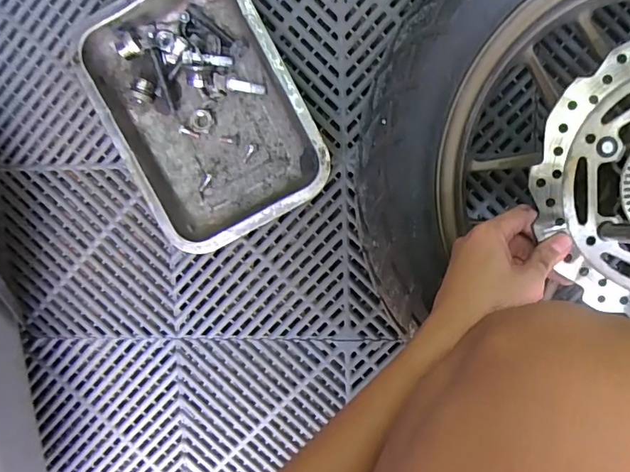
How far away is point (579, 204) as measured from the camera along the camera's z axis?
0.367 m

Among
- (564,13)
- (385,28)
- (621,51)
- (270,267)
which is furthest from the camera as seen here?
(270,267)

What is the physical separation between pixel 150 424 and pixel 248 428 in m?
0.121

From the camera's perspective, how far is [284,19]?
497 mm

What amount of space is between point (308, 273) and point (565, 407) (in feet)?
1.250

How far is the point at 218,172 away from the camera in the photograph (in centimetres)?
51.8

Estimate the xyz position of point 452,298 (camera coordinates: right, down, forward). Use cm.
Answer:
(10.0, 4.5, 33.4)

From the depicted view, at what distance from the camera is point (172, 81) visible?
0.510 metres

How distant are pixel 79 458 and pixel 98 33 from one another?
0.492 meters

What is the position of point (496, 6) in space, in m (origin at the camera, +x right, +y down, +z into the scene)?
(0.145, -0.182, 0.370)

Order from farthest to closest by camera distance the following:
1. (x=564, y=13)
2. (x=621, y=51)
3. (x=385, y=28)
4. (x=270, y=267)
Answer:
(x=270, y=267) > (x=385, y=28) > (x=564, y=13) > (x=621, y=51)

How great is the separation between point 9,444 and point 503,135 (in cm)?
56.1

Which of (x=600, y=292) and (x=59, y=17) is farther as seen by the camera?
(x=59, y=17)

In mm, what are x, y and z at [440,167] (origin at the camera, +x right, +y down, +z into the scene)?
(108, -59, 399)

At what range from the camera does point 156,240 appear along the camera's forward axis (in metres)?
0.548

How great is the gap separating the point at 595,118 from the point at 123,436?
605 mm

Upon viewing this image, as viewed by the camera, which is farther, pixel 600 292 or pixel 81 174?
pixel 81 174

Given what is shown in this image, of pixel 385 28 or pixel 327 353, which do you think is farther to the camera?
pixel 327 353

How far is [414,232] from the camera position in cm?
39.8

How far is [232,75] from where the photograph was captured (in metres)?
0.503

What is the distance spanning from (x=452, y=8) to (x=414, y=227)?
0.176m

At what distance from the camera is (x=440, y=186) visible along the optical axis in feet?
1.313

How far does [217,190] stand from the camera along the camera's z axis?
0.520 meters
